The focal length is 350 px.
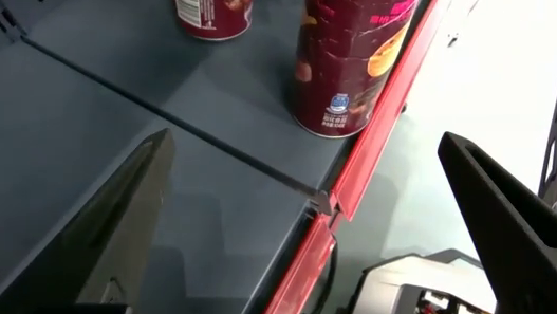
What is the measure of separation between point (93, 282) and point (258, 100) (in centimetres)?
22.1

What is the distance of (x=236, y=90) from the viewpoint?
286 mm

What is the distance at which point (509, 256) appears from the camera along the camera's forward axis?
0.09 metres

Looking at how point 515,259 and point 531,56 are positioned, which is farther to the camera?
point 531,56

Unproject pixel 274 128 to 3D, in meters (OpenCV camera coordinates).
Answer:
(-0.003, -0.022, 0.269)

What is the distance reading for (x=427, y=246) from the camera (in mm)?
1195

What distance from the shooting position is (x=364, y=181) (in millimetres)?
283

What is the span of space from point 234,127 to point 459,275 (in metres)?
0.93

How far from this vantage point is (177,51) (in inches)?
12.02

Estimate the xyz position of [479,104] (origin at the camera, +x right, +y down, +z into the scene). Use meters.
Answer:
(0.861, -0.226, 1.485)

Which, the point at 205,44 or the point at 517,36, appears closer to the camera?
the point at 205,44

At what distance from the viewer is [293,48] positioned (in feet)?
1.01

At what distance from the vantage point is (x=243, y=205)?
0.780 feet

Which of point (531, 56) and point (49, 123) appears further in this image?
point (531, 56)

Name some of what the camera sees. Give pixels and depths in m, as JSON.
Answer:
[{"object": "held can", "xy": [209, 0], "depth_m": 0.256}]

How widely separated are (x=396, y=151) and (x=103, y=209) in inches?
53.30

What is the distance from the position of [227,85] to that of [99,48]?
120 mm

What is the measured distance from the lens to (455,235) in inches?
48.27
